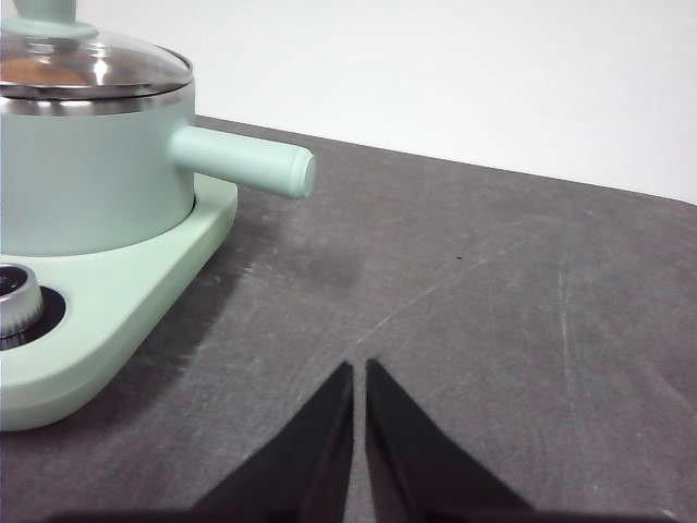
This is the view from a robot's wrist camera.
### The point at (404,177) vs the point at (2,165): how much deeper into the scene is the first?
approximately 381 millimeters

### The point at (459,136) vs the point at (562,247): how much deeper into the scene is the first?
approximately 182 millimeters

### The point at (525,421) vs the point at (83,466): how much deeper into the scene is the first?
approximately 65 millimeters

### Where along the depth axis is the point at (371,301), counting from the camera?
approximately 380 millimeters

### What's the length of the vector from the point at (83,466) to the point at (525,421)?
approximately 238 millimeters

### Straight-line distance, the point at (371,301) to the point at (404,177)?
approximately 286 millimeters

